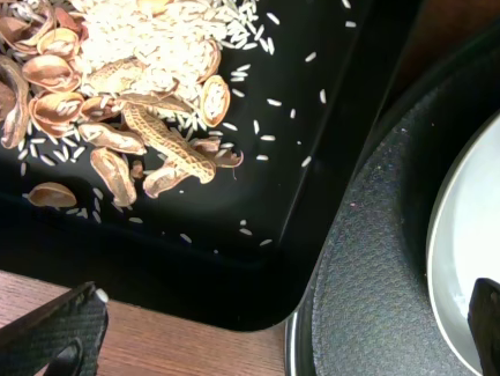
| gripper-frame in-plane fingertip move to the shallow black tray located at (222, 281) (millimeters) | 32 left, 55 down |
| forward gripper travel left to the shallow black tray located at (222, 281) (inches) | 2.6 |
